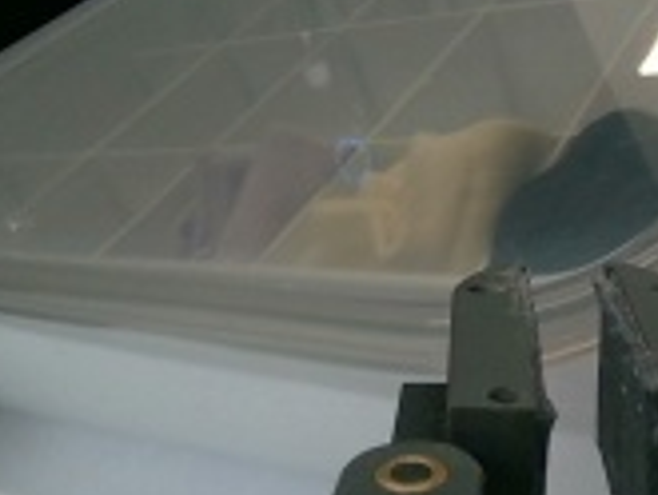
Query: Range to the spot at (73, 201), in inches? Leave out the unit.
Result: 12.3
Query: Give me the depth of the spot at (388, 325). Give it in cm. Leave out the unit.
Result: 14.6
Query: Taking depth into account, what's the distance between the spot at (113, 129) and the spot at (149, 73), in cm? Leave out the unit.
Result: 3.6
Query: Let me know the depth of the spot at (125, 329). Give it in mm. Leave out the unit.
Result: 198
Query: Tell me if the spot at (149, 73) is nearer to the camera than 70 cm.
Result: Yes
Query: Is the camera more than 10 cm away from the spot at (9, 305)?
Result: Yes
